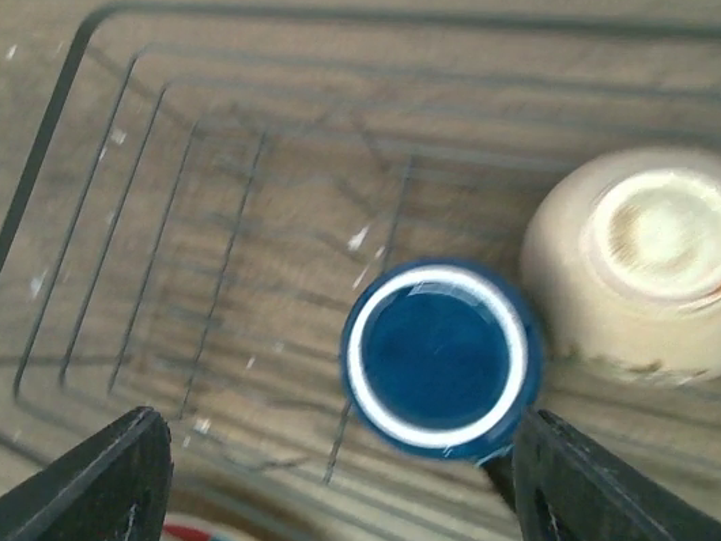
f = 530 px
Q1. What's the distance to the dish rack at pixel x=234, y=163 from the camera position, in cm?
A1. 39.4 centimeters.

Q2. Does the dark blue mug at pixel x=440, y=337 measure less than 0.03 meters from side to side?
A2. No.

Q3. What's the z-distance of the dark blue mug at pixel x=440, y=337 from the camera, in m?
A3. 0.214 meters.

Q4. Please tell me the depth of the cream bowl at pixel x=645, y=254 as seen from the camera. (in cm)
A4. 20.9 centimeters.

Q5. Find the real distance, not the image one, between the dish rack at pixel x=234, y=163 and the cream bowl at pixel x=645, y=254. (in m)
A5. 0.278 meters.

